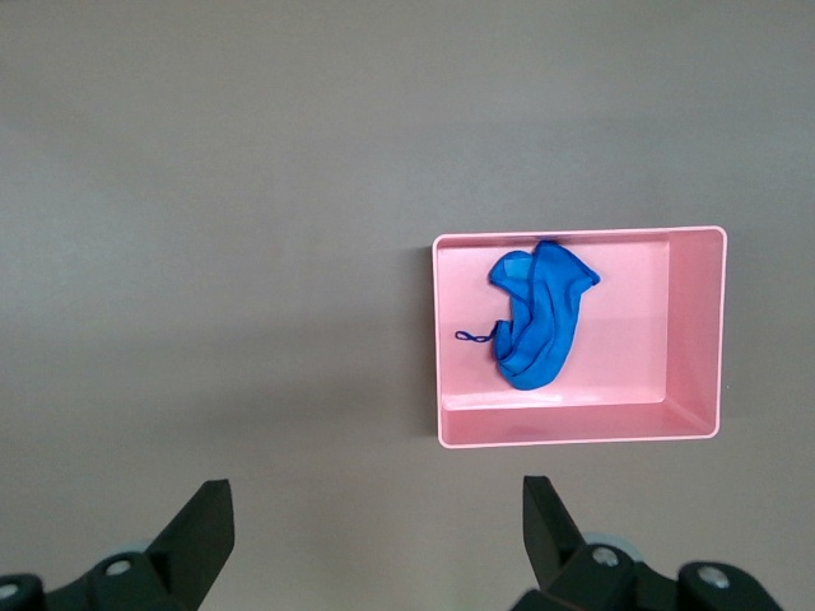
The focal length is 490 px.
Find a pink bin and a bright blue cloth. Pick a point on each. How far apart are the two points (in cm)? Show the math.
Pink bin: at (694, 331), depth ≈ 58.7 cm
Bright blue cloth: at (535, 318), depth ≈ 61.6 cm
Offset across the image ≈ 18.5 cm
Depth offset = 61.6 - 58.7 = 2.9 cm
Straight-line distance = √(offset across the image² + depth offset²) = √(18.5² + 2.9²) = 18.7 cm
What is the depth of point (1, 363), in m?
0.650
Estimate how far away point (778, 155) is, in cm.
61.1
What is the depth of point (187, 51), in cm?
59.8
